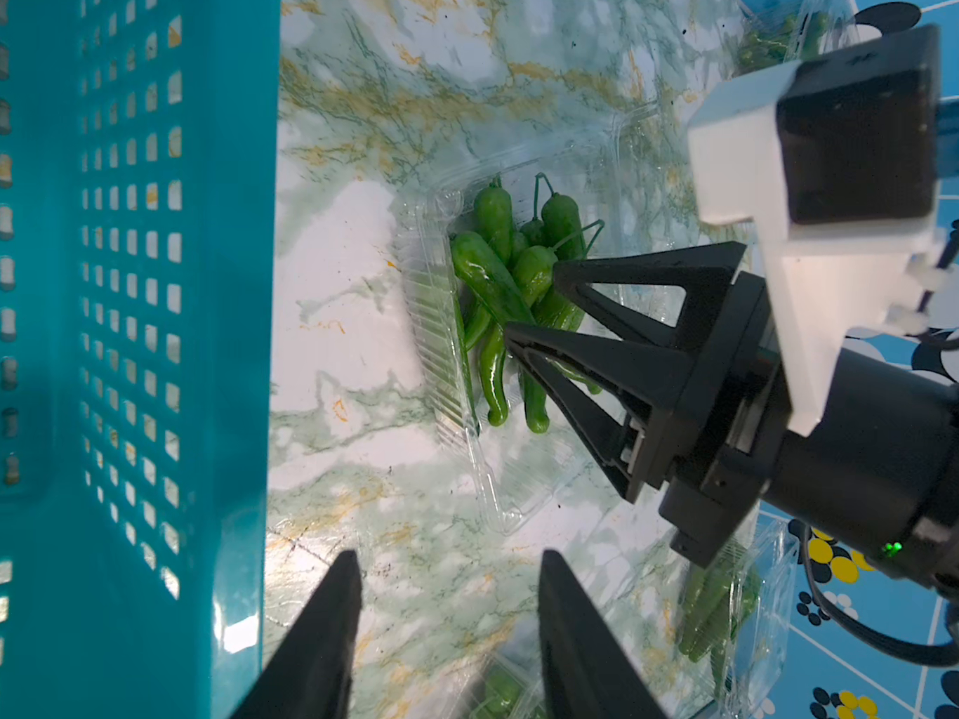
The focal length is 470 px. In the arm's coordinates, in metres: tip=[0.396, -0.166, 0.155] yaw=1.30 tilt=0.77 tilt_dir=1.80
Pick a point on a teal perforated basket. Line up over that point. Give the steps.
Teal perforated basket: at (12, 81)
Spot straight below the gripper: (228, 405)
Offset right in the image ≈ -0.059 m
Offset up in the image ≈ 0.111 m
Image right, in the arm's axes = (cos(yaw), sin(yaw)) = (cos(1.30), sin(1.30)) = (0.267, 0.964)
Image up, in the arm's axes = (-sin(yaw), cos(yaw)) = (-0.964, 0.267)
Move = offset right × image right + offset up × image up = -0.059 × (0.267, 0.964) + 0.111 × (-0.964, 0.267) = (-0.123, -0.027) m
Goal = tip + move = (0.396, -0.166) + (-0.123, -0.027) = (0.273, -0.193) m
Length of the move = √((-0.123)² + (-0.027)²) = 0.126 m
Lined up before moving (within 0.02 m)? 0.126 ≥ 0.02, so no
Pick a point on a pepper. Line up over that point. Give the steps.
Pepper: at (490, 362)
Spot straight below the gripper: (228, 405)
Offset right in the image ≈ 0.135 m
Offset up in the image ≈ 0.001 m
Image right, in the arm's axes = (cos(yaw), sin(yaw)) = (cos(1.30), sin(1.30)) = (0.267, 0.964)
Image up, in the arm's axes = (-sin(yaw), cos(yaw)) = (-0.964, 0.267)
Move = offset right × image right + offset up × image up = 0.135 × (0.267, 0.964) + 0.001 × (-0.964, 0.267) = (0.035, 0.130) m
Goal = tip + move = (0.396, -0.166) + (0.035, 0.130) = (0.431, -0.036) m
Length of the move = √(0.035² + 0.130²) = 0.135 m
Lined up before moving (within 0.02 m)? 0.135 ≥ 0.02, so no
